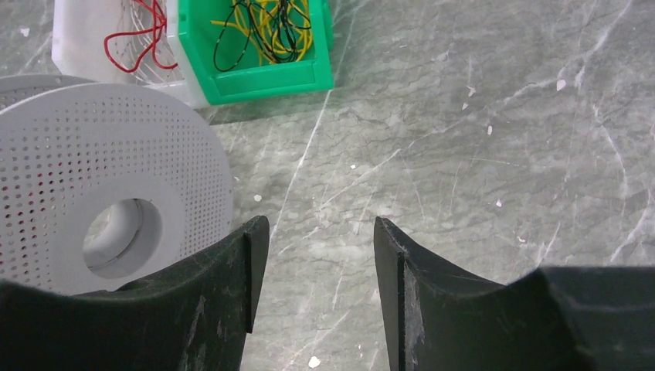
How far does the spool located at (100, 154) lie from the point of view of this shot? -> 7.7in
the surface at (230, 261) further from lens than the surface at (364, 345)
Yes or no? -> no
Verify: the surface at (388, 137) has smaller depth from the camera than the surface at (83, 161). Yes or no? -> no
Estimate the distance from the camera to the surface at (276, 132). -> 13.2in
